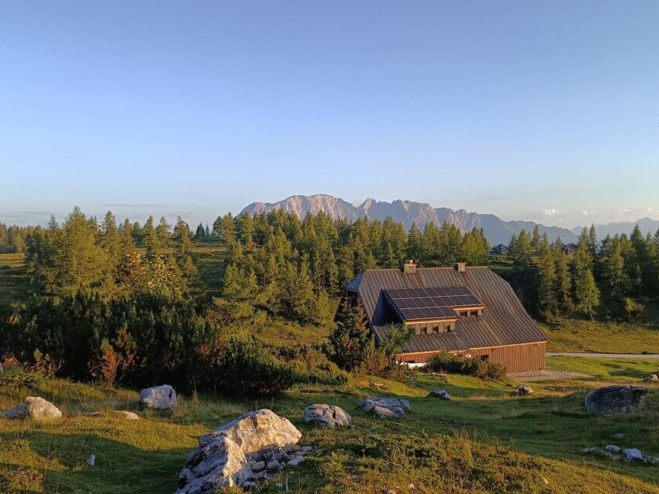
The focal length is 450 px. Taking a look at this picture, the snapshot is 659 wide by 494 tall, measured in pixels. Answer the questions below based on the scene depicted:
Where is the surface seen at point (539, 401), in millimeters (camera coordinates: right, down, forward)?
(9088, 6653, 19141)

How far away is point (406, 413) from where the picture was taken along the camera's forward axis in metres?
13.3

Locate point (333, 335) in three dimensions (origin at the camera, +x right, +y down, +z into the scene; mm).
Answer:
(256, 5180, 26418)

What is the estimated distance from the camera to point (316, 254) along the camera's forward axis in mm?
80106

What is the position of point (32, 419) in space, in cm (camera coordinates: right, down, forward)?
(-592, 346, 932)

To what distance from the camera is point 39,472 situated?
21.7ft

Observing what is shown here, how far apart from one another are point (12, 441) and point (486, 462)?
7.75 m

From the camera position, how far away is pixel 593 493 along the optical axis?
657cm

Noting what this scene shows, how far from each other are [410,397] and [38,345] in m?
13.6

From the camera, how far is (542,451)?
9.44 meters

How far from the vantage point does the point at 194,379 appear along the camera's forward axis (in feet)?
48.2

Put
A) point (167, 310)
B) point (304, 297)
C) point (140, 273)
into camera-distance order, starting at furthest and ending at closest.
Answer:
1. point (304, 297)
2. point (140, 273)
3. point (167, 310)

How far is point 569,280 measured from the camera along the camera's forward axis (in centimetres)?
7513

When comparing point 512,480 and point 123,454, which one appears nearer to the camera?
point 512,480

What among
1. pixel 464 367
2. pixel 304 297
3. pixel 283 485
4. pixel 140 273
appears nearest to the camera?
pixel 283 485

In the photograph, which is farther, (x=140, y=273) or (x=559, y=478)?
(x=140, y=273)

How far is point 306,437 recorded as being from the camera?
8415mm

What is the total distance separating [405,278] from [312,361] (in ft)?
82.2

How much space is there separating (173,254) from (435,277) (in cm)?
4599

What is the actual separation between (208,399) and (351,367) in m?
10.2

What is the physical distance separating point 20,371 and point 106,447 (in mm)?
6480

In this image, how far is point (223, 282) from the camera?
6577cm

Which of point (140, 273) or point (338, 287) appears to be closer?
point (140, 273)
